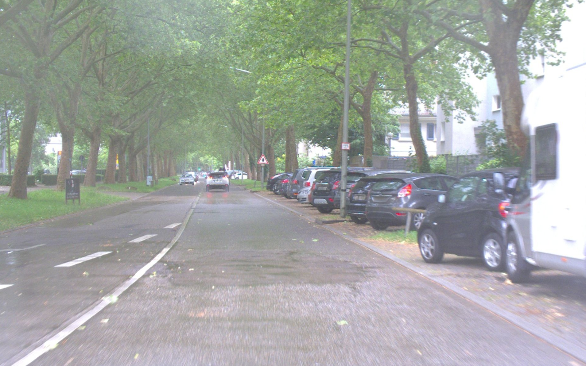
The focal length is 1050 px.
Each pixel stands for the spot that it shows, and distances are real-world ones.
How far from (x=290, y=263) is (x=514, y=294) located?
16.5ft

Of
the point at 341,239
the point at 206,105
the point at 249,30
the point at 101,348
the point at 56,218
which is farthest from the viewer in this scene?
the point at 206,105

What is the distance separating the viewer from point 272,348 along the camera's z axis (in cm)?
926

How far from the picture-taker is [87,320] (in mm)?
11098

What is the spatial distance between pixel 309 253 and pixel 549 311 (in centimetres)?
886

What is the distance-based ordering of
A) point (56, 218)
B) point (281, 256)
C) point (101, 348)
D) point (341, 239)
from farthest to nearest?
point (56, 218)
point (341, 239)
point (281, 256)
point (101, 348)

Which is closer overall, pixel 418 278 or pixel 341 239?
pixel 418 278

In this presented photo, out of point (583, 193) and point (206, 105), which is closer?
point (583, 193)

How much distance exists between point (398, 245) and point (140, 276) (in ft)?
24.6

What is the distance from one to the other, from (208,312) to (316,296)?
206 cm

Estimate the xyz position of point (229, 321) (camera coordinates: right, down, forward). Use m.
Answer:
(-0.66, 1.44, 10.97)

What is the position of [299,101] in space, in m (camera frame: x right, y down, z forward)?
(0.39, -4.98, 64.30)

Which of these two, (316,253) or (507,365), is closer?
(507,365)

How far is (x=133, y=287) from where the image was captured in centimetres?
1420

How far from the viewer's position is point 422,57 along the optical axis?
42.1m

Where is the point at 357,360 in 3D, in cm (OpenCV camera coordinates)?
(54, 147, 877)

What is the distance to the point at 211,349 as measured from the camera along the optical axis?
30.0 ft

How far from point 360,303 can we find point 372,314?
85cm

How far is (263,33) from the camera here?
40.7 meters

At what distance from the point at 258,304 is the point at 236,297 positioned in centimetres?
72

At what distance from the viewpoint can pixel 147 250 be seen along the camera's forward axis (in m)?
21.0

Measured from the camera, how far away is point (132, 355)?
29.0ft

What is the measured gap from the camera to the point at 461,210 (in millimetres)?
16962
